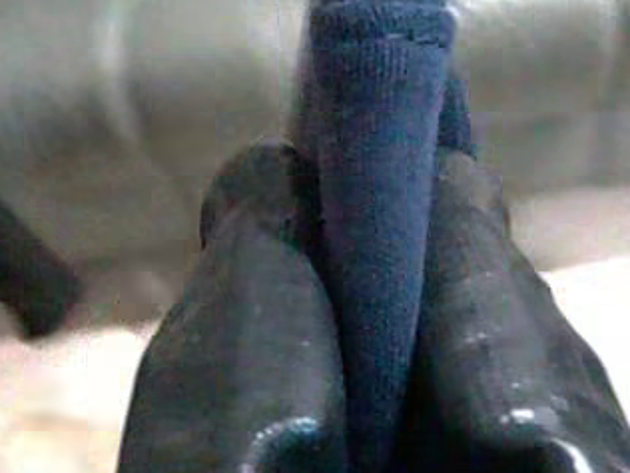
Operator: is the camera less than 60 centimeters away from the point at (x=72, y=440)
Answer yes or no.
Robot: no
